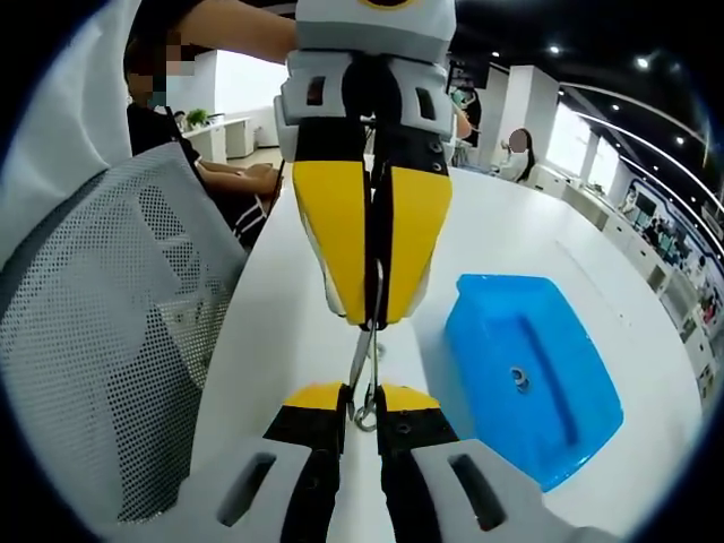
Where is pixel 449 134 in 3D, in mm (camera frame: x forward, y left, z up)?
(77, -33, 55)

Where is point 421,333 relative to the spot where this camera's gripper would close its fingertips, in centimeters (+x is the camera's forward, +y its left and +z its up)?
(7.2, -4.5, 1.4)

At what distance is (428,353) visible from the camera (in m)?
0.182

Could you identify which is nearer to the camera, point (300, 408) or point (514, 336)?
point (300, 408)

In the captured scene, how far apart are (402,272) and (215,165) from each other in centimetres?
95.0

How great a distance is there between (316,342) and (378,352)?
49mm

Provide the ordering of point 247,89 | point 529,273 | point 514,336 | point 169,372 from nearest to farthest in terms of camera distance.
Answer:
point 169,372
point 514,336
point 529,273
point 247,89

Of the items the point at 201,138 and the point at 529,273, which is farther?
the point at 201,138

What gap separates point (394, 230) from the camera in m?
0.067

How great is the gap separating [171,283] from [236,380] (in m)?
0.115

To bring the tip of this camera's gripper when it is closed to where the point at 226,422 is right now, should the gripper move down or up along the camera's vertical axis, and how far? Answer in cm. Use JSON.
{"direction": "down", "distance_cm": 3.5}

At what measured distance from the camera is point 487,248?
32.5cm

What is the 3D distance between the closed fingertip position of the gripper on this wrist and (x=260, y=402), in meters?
0.078

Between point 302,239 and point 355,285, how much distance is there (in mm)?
239

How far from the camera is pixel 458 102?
148.1 cm

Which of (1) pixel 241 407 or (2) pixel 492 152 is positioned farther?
(2) pixel 492 152

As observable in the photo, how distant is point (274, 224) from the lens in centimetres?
30.8

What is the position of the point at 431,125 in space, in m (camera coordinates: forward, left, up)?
(0.076, -0.026, 0.058)

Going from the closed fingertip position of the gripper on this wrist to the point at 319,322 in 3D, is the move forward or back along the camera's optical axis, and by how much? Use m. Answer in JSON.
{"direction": "forward", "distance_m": 0.069}

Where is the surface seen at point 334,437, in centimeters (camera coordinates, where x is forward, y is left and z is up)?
(6.3, 0.9, -5.0)

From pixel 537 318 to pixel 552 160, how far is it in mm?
5212

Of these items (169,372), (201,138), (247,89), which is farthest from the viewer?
(247,89)

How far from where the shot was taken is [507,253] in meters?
0.321

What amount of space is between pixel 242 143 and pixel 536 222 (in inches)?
169.75

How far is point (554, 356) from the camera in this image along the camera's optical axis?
167 mm

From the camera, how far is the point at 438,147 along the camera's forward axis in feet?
0.244

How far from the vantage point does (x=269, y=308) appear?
20.0 centimetres
